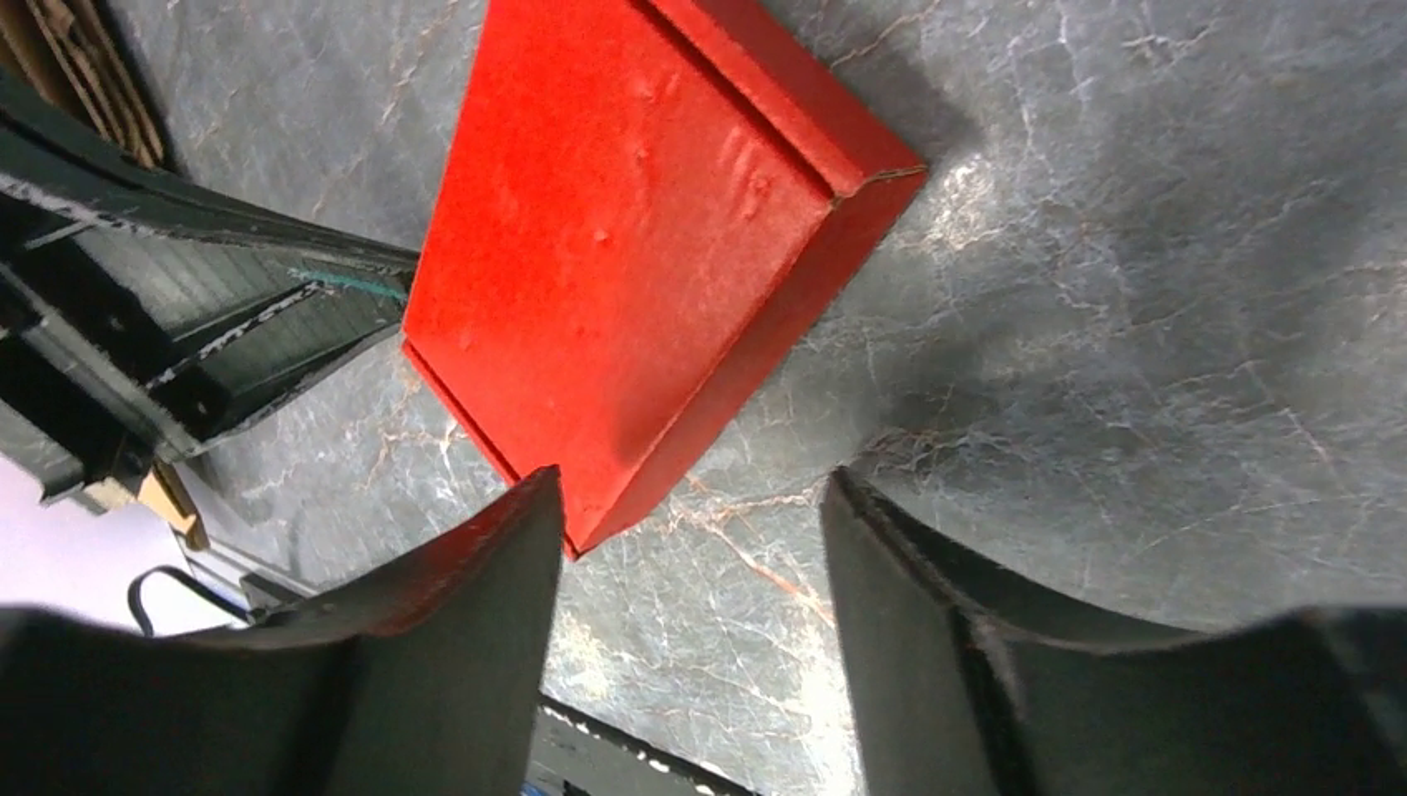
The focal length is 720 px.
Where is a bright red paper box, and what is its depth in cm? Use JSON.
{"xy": [676, 191], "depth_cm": 12.3}
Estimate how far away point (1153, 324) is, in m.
0.11
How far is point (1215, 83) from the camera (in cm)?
9.4
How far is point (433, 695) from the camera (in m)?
0.07
